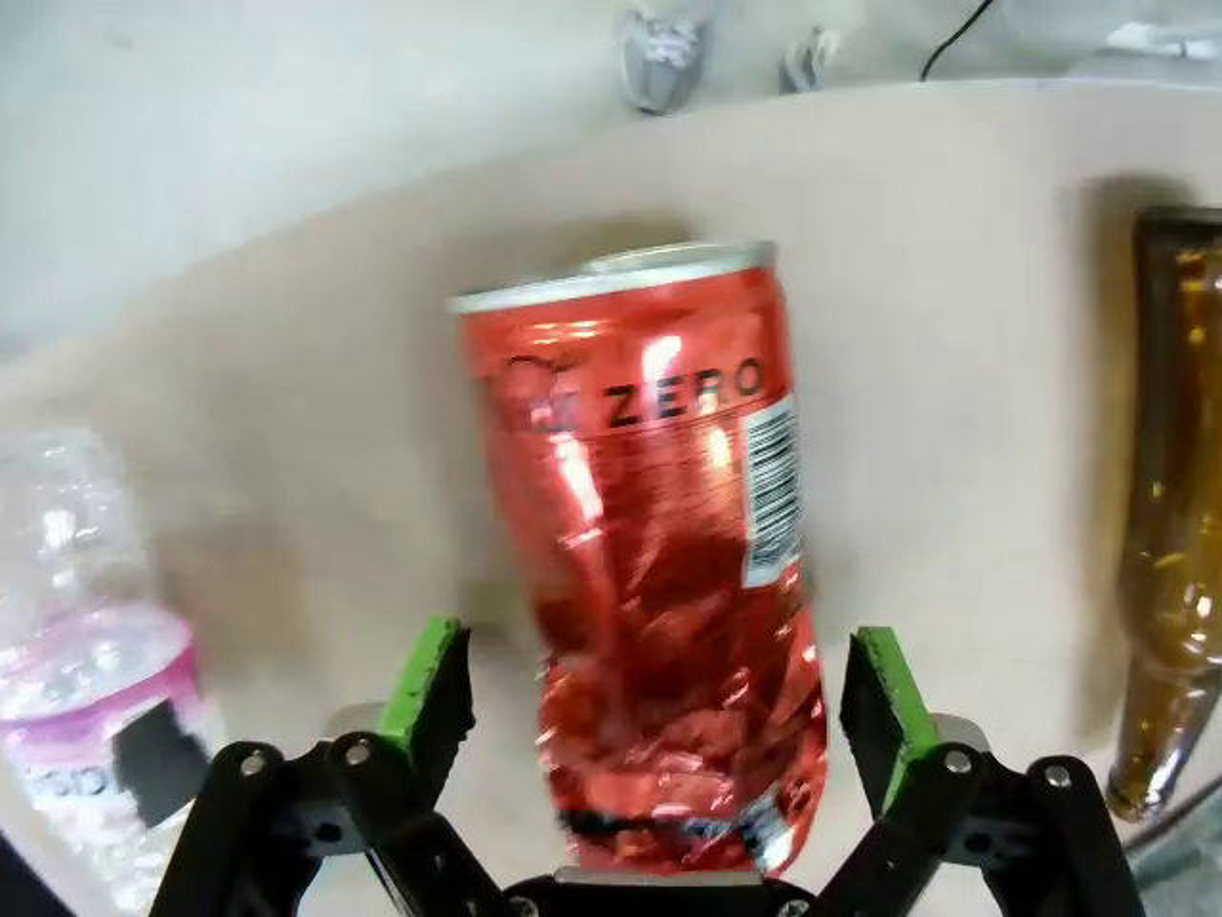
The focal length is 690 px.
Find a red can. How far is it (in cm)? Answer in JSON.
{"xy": [648, 554], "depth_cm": 10.7}
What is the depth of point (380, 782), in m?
0.09
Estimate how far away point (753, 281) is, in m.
0.10
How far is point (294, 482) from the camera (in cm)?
14.1
